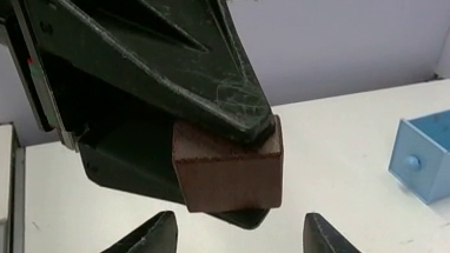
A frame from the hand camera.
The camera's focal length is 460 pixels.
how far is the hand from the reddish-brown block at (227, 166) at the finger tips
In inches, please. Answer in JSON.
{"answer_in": 1.1}
